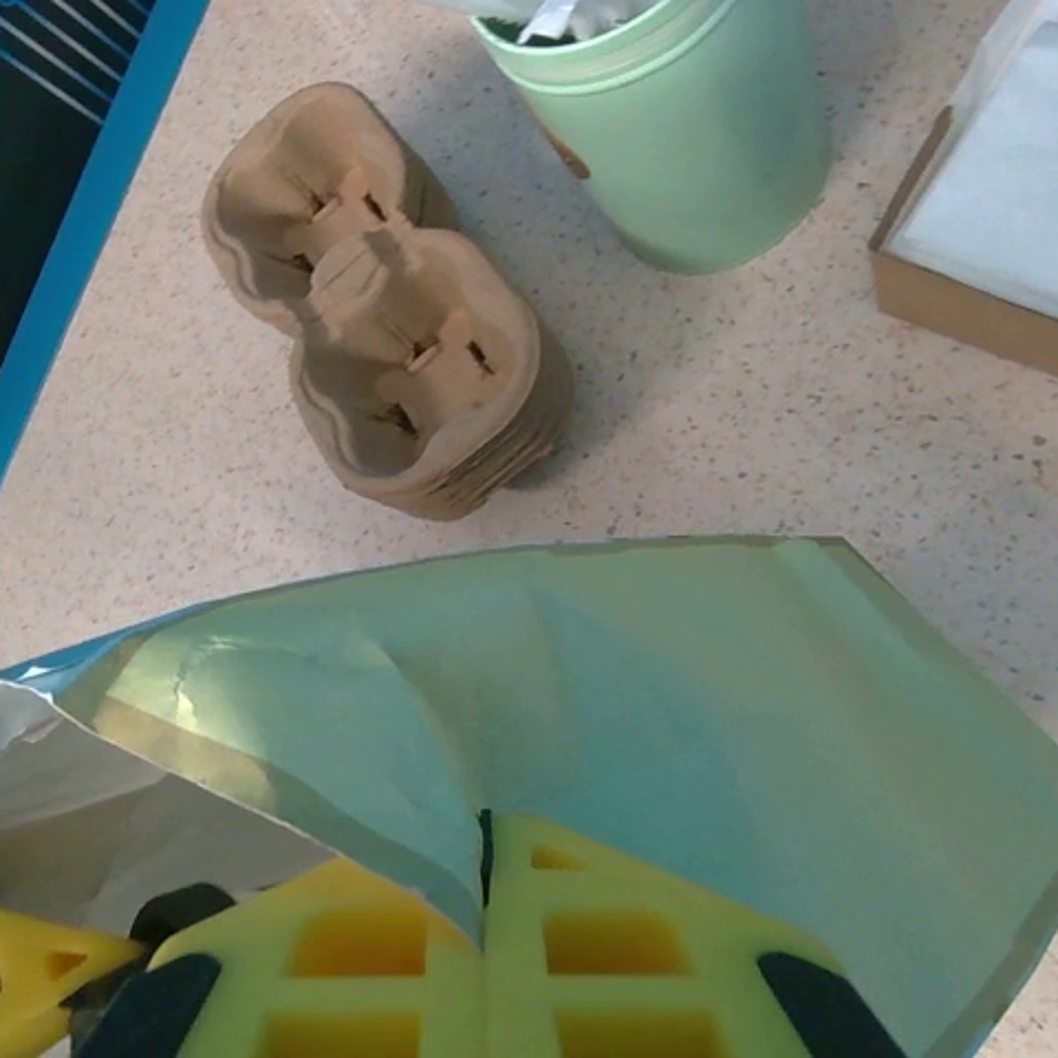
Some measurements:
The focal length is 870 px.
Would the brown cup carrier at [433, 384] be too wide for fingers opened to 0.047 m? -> yes
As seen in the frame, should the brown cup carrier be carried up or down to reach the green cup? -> up
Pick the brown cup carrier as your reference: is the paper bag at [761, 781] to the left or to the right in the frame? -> right
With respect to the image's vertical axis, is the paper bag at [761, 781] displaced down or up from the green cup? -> down
